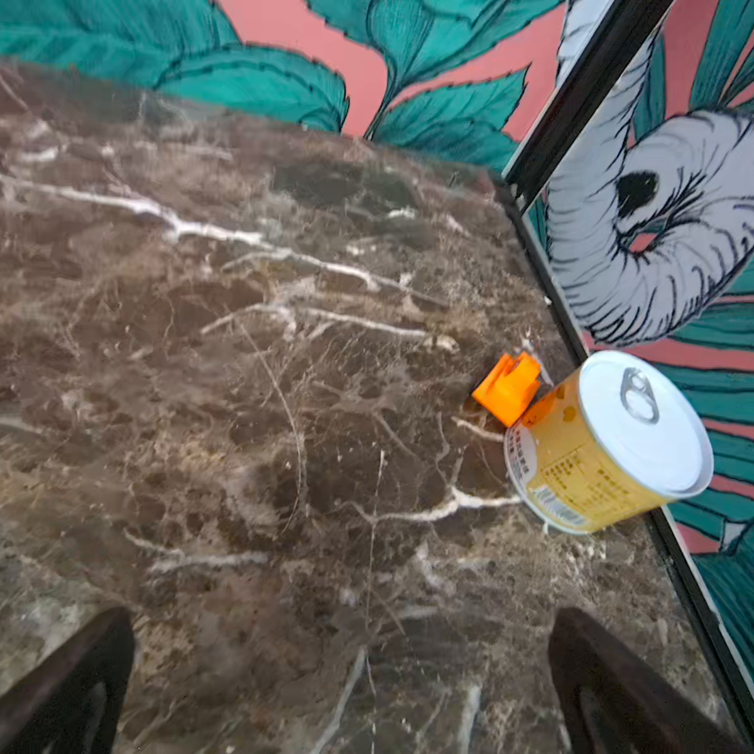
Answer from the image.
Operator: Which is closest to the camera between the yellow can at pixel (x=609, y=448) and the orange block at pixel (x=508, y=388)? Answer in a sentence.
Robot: Measured from the camera, the closer of the yellow can at pixel (x=609, y=448) and the orange block at pixel (x=508, y=388) is the yellow can.
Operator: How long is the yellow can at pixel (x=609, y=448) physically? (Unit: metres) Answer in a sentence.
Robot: The longest visible dimension of the yellow can at pixel (x=609, y=448) is 0.10 metres.
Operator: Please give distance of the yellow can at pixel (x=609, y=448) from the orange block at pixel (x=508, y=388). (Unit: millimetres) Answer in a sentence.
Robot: Taking depth into account, the yellow can at pixel (x=609, y=448) and the orange block at pixel (x=508, y=388) are 68 millimetres apart.
